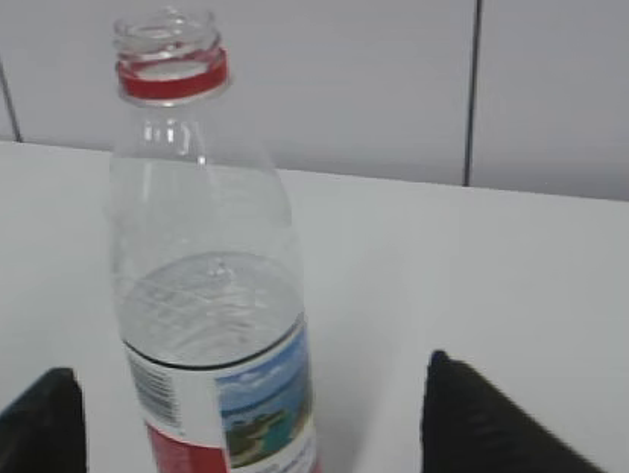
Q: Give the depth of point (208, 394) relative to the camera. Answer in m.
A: 0.234 m
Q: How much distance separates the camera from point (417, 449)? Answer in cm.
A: 36.1 cm
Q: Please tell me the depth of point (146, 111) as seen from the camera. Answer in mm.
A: 205 mm
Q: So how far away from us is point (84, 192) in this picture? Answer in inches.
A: 23.6 in
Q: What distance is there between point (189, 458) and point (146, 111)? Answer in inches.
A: 4.7 in
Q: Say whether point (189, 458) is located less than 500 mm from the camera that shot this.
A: yes
